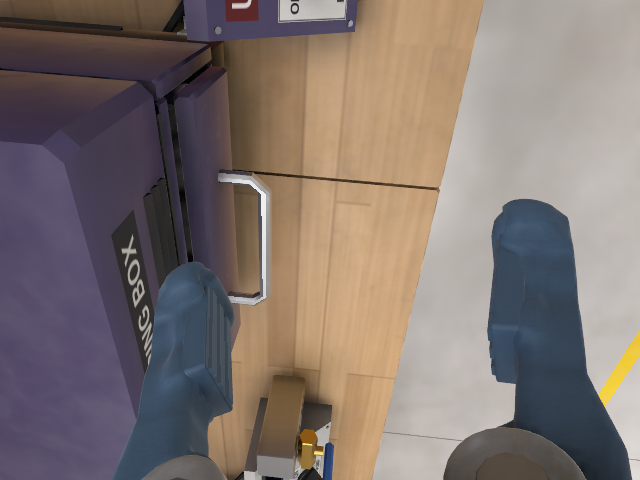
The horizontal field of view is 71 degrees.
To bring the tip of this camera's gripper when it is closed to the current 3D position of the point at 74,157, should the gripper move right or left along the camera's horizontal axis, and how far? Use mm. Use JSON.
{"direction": "left", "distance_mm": 121}

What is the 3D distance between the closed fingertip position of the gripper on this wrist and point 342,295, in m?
0.465

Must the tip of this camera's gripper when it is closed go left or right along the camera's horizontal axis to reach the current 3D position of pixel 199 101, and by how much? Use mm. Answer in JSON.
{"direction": "left", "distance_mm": 92}

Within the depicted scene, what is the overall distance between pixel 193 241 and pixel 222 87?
4.99 inches

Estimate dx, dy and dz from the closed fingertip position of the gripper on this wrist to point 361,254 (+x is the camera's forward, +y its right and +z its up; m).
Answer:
(0.422, 0.042, -0.011)

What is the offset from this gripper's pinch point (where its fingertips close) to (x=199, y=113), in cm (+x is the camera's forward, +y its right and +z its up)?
(18.6, -9.2, 9.5)

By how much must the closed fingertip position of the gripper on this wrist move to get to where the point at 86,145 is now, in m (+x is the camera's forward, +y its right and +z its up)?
(0.086, -0.118, 0.051)

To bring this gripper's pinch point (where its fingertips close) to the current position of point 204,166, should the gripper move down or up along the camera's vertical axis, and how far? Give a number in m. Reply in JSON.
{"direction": "up", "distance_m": 0.061}

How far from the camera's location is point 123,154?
0.244 meters

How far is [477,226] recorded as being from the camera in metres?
1.536

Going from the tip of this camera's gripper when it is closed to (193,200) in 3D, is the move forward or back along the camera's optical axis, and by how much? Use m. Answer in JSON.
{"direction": "forward", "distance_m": 0.219}

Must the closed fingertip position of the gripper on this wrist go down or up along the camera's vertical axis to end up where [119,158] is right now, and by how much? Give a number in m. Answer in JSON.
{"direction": "up", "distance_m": 0.051}

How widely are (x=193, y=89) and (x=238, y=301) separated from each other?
0.216 metres

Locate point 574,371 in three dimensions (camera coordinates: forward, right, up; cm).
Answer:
(7.0, 4.0, -2.1)

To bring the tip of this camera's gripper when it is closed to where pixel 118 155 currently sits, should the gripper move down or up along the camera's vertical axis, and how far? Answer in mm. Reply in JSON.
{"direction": "up", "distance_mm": 52}

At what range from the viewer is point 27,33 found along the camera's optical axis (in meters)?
0.367

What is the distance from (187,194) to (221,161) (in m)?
0.052

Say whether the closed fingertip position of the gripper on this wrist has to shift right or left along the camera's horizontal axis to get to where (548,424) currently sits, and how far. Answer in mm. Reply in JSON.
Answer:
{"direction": "right", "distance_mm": 24}

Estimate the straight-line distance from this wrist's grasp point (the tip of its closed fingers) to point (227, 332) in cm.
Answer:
3.8

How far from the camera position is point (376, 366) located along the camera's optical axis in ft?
2.140
